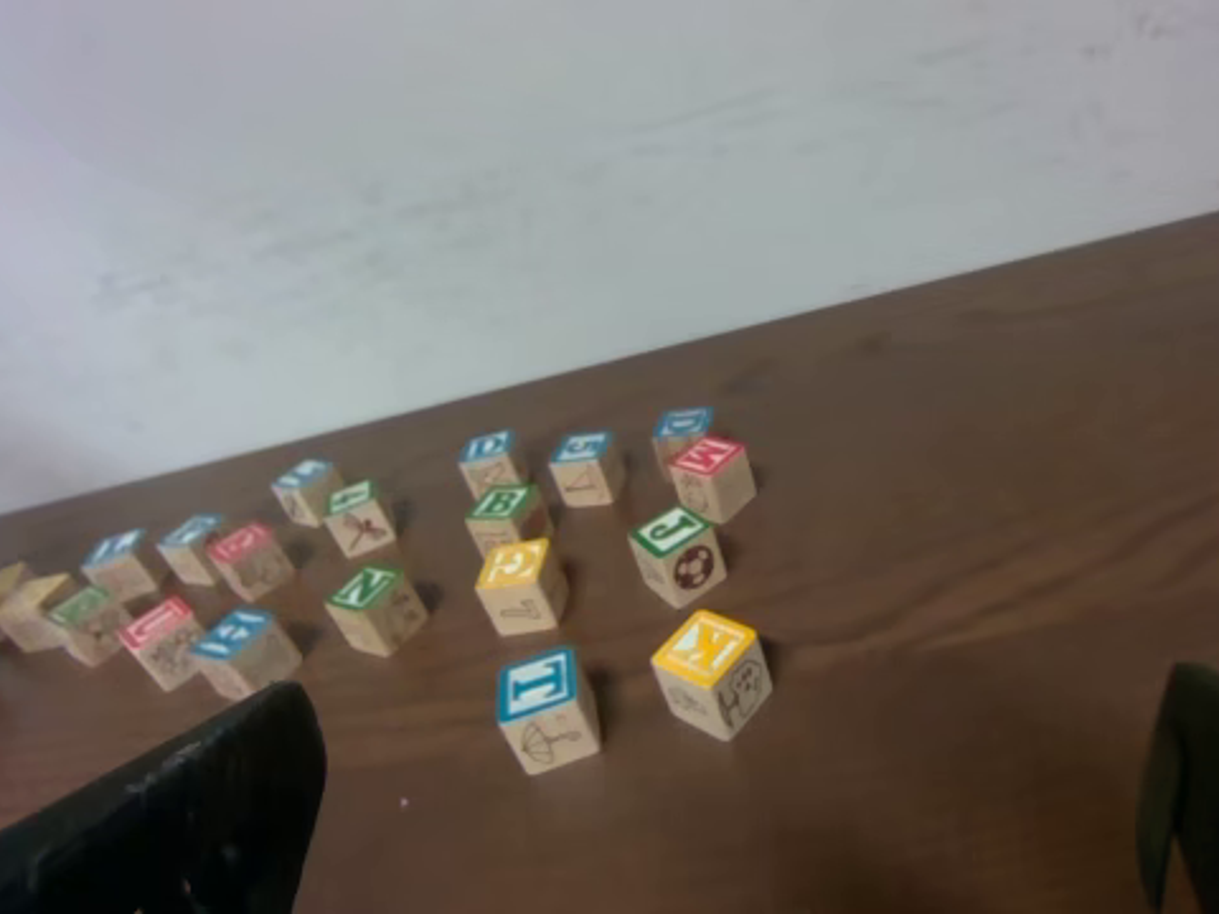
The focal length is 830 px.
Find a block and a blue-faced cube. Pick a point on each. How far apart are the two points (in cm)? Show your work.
Block: at (709, 661), depth ~ 29.7 cm
Blue-faced cube: at (247, 656), depth ~ 37.7 cm
Difference across the image ~ 21.5 cm
Depth difference = 37.7 - 29.7 = 8.0 cm
Straight-line distance = sqrt(difference across the image**2 + depth difference**2) = sqrt(21.5**2 + 8.0**2) = 22.9 cm
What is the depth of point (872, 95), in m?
0.55
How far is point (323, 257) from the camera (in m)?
0.58
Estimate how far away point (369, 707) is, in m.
0.37
